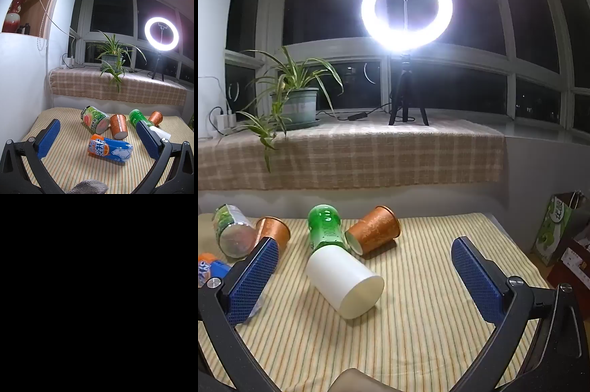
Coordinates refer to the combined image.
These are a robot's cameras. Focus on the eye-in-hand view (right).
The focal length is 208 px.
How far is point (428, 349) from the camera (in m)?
0.185
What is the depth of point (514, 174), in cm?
49.2
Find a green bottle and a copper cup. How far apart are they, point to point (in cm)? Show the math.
Green bottle: pixel (324, 228), depth ≈ 35.5 cm
Copper cup: pixel (374, 229), depth ≈ 36.1 cm
Gap in the image plane ≈ 8.8 cm
Depth gap = 36.1 − 35.5 = 0.6 cm
Total distance = √(gap in the image plane² + depth gap²) = √(8.8² + 0.6²) = 8.8 cm
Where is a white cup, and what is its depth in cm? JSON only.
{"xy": [346, 279], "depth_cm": 22.9}
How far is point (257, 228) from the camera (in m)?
0.341
